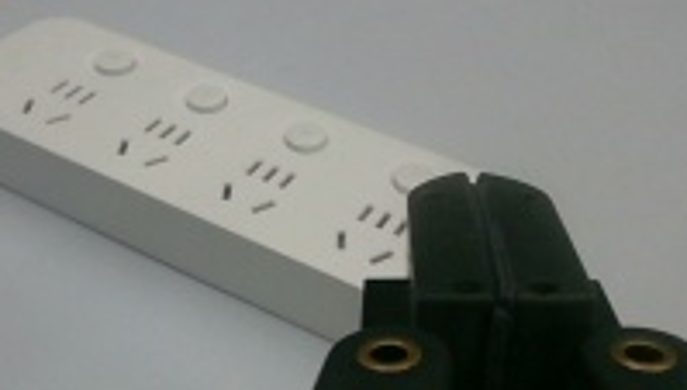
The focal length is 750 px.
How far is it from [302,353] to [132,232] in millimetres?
75

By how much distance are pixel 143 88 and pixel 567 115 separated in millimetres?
182

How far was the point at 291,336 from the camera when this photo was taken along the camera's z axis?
245 millimetres

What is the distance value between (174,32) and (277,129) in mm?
130

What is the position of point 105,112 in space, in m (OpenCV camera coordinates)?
(-0.083, -0.028, 0.279)

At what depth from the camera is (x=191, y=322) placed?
0.820 ft

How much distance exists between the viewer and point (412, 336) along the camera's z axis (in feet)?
0.256

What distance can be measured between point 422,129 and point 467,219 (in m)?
0.230

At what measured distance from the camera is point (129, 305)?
0.255 metres

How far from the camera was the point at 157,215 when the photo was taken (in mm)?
253

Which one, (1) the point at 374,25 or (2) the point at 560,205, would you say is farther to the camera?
(1) the point at 374,25

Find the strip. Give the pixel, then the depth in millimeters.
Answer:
[191, 160], 260 millimeters

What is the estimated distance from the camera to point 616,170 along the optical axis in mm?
310

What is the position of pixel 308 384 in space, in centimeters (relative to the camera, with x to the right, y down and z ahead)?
(-1.0, 5.9, 23.1)

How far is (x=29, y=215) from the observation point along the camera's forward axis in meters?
0.286

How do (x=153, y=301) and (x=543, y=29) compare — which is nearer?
(x=153, y=301)

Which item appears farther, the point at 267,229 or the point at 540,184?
the point at 540,184

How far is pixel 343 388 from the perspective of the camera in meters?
0.071
